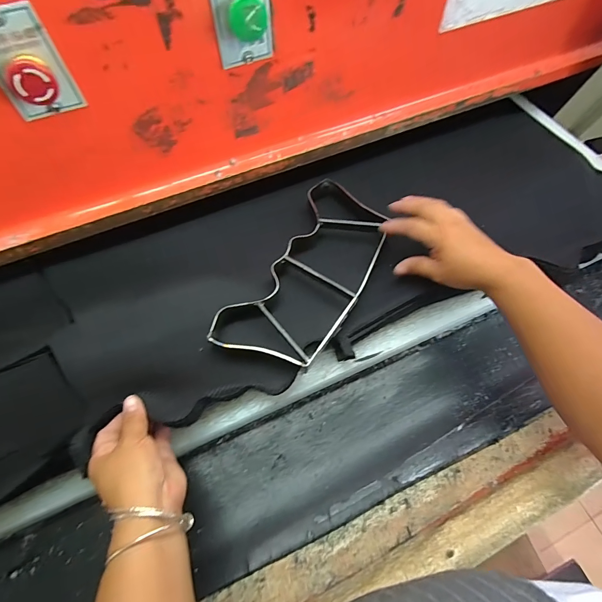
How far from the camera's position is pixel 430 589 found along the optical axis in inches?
8.82

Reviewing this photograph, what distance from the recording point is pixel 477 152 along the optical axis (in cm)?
71.0

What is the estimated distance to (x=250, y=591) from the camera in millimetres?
361

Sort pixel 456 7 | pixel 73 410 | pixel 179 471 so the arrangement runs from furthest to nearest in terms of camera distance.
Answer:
pixel 456 7 > pixel 73 410 > pixel 179 471

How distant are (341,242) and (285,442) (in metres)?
0.28

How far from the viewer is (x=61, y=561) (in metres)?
0.38

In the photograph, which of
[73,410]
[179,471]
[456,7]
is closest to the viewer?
[179,471]

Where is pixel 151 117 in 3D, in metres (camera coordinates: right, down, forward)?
(-0.175, -0.214, 0.411)

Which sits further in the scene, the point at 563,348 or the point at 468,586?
the point at 563,348

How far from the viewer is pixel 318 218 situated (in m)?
0.50

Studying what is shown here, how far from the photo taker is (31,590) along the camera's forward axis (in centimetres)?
36.8

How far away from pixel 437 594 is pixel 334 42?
21.14 inches

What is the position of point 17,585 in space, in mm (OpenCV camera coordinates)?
(-299, 301, 371)

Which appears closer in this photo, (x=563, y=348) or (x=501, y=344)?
(x=563, y=348)

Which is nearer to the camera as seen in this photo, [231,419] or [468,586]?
[468,586]

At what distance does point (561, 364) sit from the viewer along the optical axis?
1.153 ft

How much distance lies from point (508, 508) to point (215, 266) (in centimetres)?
47.2

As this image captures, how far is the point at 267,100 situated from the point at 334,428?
43.3 centimetres

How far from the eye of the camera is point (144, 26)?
1.102 ft

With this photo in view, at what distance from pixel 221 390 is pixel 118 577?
0.18 metres

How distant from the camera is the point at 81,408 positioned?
382mm

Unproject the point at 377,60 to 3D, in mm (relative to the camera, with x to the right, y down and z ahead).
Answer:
(102, -320, 469)

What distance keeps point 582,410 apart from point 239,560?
37.6 cm
